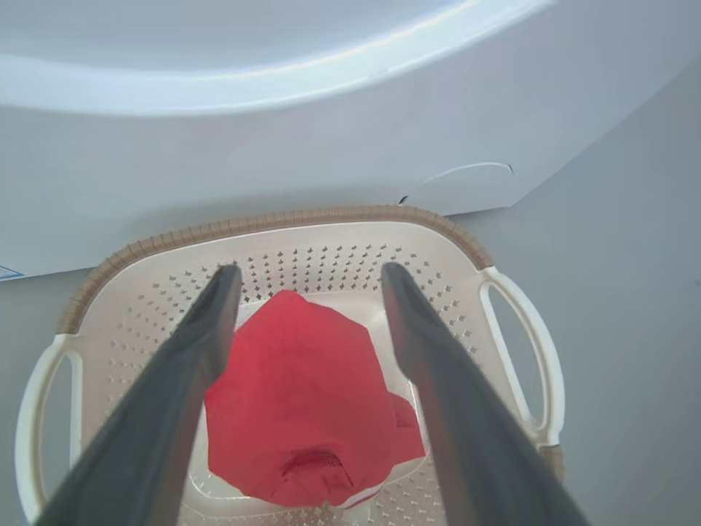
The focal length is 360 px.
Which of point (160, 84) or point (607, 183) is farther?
point (607, 183)

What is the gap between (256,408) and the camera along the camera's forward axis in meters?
0.27

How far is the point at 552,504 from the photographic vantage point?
52 millimetres

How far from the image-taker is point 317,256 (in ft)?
1.02

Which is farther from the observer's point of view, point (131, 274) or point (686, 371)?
point (686, 371)

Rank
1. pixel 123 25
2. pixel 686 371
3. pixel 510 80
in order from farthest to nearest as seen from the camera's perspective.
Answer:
pixel 686 371 → pixel 510 80 → pixel 123 25

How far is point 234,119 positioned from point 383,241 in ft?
0.50

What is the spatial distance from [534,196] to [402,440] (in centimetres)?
35.2

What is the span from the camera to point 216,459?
28.4cm

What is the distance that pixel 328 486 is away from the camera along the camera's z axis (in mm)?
263

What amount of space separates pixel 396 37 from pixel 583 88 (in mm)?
140

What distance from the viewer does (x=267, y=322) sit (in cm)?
29.9

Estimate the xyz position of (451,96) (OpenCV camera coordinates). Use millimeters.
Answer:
(61, -102, 221)

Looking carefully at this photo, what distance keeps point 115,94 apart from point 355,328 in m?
0.24

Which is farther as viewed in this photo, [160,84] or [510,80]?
[510,80]

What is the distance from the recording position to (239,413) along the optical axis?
275 millimetres

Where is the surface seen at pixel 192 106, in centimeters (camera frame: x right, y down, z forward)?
(-8.5, -8.5, 18.5)

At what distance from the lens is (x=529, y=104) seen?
0.25 metres

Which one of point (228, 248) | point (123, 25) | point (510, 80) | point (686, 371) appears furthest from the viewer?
point (686, 371)

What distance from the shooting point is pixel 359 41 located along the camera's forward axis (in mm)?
187

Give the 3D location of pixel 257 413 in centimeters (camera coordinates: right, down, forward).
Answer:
(-7.0, 11.4, 27.0)

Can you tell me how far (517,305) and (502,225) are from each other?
0.818 ft

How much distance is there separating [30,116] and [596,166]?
625mm
